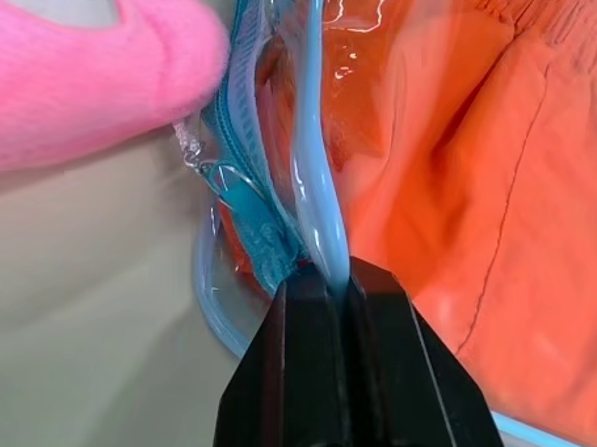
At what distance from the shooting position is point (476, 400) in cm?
6.3

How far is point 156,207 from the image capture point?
135 mm

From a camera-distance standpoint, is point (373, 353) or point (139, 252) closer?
point (373, 353)

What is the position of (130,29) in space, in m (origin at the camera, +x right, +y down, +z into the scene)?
(-0.035, -0.040, 0.107)

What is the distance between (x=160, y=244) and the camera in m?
0.131

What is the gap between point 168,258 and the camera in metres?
0.130

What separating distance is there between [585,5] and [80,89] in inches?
7.25

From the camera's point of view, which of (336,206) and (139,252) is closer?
(336,206)

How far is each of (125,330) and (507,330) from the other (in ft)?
0.294

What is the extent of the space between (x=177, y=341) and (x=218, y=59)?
66 millimetres

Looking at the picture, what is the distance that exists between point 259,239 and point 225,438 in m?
0.051

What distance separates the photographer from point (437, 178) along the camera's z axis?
13.6 centimetres

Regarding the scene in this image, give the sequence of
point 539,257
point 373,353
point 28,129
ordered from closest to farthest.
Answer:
point 373,353, point 28,129, point 539,257

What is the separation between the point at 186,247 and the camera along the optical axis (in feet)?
0.434

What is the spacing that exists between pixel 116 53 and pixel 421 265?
8.0cm

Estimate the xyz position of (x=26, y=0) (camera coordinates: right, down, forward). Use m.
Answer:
(-0.047, -0.039, 0.091)

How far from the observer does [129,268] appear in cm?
12.6

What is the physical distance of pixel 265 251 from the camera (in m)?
0.105

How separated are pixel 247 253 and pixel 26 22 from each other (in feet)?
0.194

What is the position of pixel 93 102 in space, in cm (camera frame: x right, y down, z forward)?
(-4.1, -2.4, 10.5)

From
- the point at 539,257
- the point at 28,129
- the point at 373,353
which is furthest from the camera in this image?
the point at 539,257

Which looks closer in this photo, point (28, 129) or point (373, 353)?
point (373, 353)

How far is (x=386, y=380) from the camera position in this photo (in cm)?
6.3
